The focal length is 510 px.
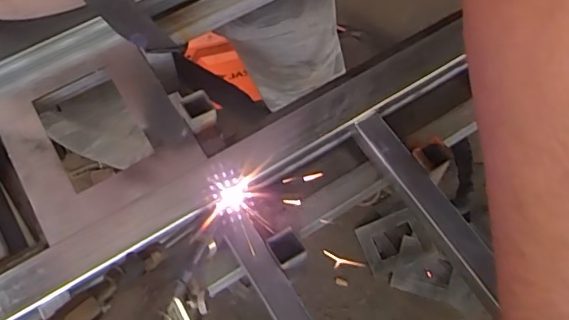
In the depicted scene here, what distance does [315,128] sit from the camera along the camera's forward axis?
363 mm

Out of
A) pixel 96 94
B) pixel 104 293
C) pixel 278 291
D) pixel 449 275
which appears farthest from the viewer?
pixel 449 275

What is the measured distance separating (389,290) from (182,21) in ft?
2.607

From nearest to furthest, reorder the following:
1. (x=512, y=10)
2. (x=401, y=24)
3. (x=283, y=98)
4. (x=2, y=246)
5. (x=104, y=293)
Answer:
(x=512, y=10)
(x=104, y=293)
(x=2, y=246)
(x=283, y=98)
(x=401, y=24)

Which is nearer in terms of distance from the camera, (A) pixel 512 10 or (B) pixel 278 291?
(A) pixel 512 10

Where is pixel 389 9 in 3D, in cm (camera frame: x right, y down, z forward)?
(28.2, -40.3, 137.2)

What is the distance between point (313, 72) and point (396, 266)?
1.546 ft

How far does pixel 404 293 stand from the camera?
1.073m

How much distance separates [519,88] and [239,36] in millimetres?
546

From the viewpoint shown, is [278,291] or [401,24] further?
[401,24]

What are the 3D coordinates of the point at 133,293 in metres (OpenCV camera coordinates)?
(-0.067, 0.059, 0.227)

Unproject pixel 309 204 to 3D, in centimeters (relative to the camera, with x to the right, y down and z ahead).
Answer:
(1.8, 3.2, 36.4)

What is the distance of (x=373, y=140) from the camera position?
0.363 metres

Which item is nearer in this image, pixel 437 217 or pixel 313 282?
pixel 437 217

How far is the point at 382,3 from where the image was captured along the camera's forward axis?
139.7 centimetres

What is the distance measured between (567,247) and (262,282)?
0.180 meters

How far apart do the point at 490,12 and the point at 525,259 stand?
0.102 m

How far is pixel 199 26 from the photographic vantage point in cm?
43.2

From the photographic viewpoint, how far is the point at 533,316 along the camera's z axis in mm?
218

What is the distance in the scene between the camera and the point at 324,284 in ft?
3.493

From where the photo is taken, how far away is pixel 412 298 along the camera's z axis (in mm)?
1080

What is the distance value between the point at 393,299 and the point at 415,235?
0.142 metres

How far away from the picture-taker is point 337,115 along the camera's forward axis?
1.192 feet
